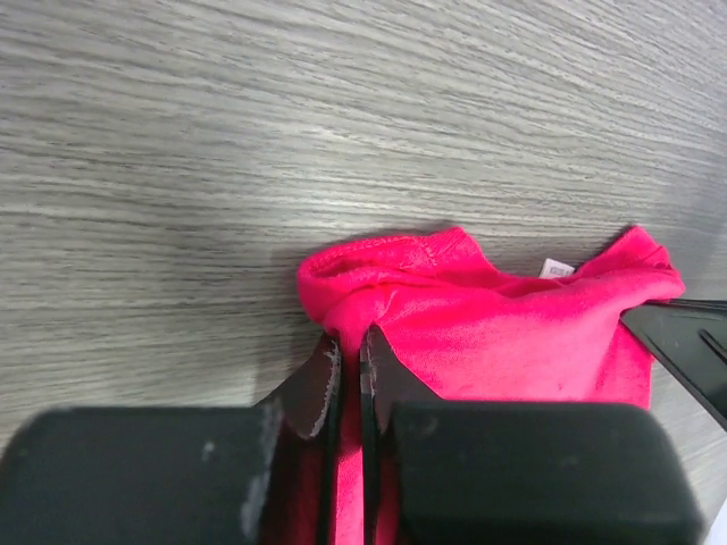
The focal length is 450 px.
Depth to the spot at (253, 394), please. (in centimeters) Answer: It's roughly 14.5 cm from the lens.
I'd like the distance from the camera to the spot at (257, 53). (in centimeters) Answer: The camera is 11.1 cm from the spot at (257, 53).
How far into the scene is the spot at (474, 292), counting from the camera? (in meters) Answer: Estimated at 0.166 m.
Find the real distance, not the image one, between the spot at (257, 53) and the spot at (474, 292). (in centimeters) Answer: About 10.7 cm.
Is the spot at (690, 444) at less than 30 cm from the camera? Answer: no
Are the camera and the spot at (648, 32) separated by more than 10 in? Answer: no
